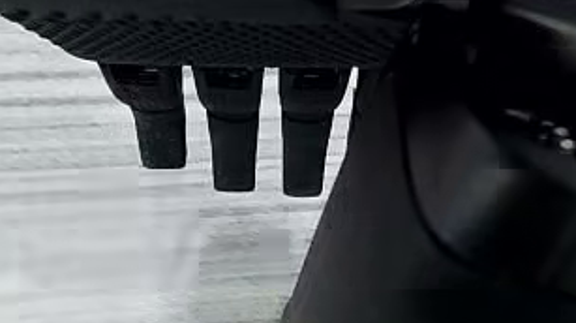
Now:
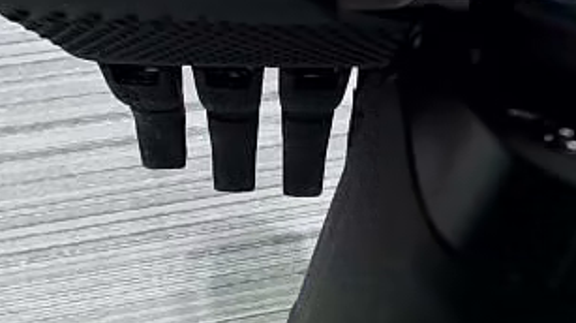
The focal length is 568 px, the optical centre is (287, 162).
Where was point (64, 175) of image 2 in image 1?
[89, 124]
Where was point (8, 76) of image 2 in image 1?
hidden
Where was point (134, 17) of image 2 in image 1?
on the gripper
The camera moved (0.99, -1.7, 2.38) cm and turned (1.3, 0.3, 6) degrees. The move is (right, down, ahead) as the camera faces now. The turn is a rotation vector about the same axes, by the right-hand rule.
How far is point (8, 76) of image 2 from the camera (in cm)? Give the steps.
In image 1: hidden, so can't triangulate
Depth by eye ≈ 58.0 cm
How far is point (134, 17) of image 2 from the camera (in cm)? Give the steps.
In image 1: it moves with the camera, so can't triangulate
Depth by eye ≈ 6.8 cm
